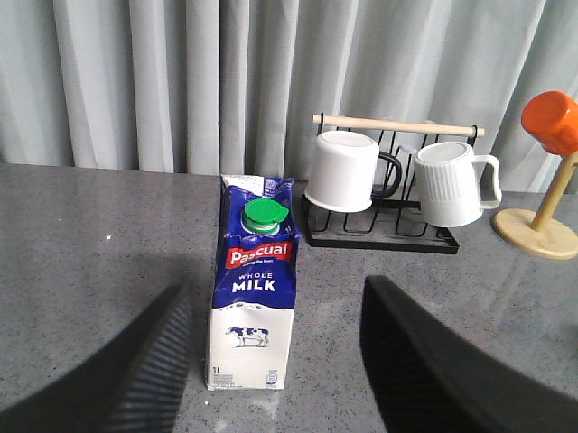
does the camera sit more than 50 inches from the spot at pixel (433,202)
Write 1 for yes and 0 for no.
0
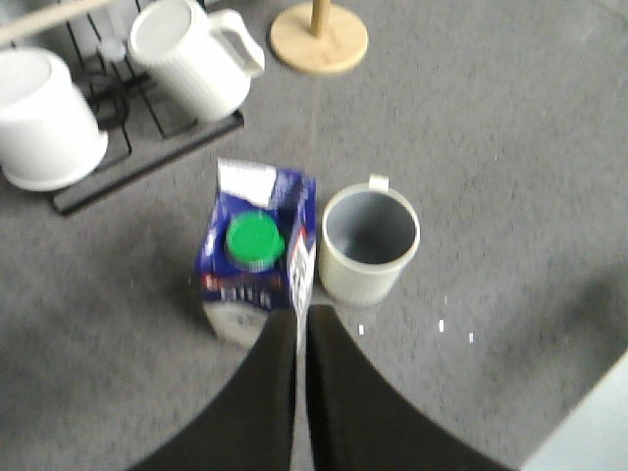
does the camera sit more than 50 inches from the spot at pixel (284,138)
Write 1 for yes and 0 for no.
0
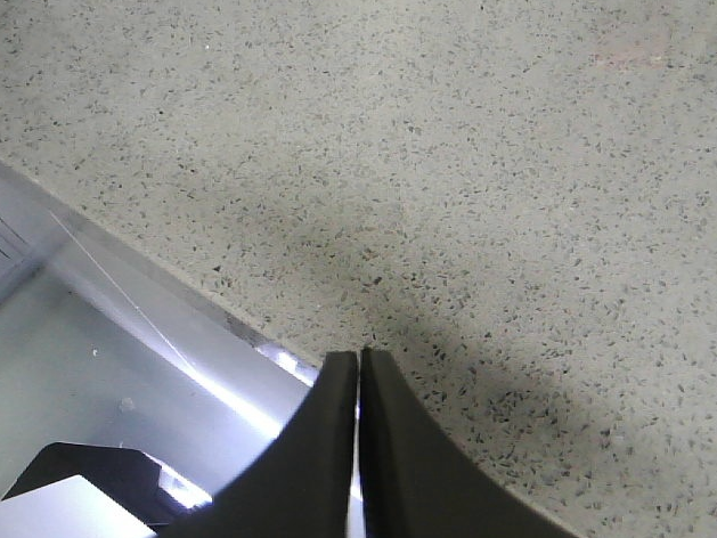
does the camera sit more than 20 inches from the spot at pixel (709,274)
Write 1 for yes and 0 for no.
0
